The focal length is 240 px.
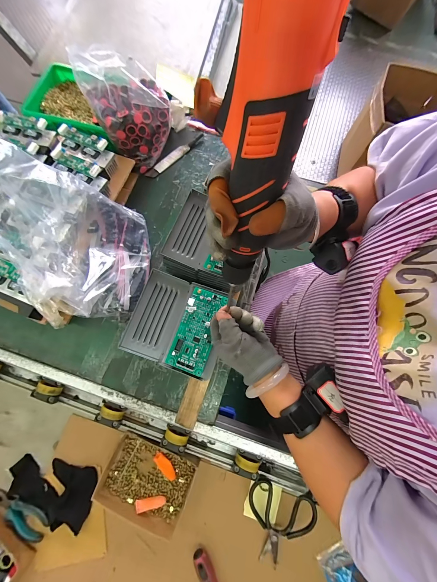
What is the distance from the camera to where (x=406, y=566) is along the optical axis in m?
0.187

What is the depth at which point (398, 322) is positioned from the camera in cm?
21.3

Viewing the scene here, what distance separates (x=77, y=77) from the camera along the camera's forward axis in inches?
18.94

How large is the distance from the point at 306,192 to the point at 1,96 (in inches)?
63.22

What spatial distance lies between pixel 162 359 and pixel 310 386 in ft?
0.796

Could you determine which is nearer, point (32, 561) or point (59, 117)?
point (32, 561)

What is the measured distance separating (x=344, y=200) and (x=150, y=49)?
1.048 metres

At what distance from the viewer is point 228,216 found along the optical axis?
0.177 metres

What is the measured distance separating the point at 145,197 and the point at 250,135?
19.98 inches

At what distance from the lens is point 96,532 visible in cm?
48.5

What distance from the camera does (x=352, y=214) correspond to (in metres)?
0.267

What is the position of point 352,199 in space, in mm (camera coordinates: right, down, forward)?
(154, -106, 272)

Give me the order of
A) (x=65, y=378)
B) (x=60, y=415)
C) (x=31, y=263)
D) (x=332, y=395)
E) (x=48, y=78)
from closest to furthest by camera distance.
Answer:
(x=332, y=395)
(x=31, y=263)
(x=65, y=378)
(x=60, y=415)
(x=48, y=78)

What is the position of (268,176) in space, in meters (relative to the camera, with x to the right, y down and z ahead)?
(0.032, -0.073, 0.152)

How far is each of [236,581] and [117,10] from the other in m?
1.718

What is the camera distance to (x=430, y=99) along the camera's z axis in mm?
1242

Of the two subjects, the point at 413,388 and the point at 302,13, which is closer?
the point at 302,13

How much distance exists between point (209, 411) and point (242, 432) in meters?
0.087

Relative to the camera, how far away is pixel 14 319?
0.513m

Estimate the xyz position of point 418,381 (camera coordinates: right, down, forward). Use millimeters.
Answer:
(152, 69, 179)

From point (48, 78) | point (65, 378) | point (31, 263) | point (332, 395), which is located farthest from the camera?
point (48, 78)

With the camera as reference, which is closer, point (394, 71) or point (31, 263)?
point (31, 263)

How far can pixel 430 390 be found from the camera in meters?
0.173
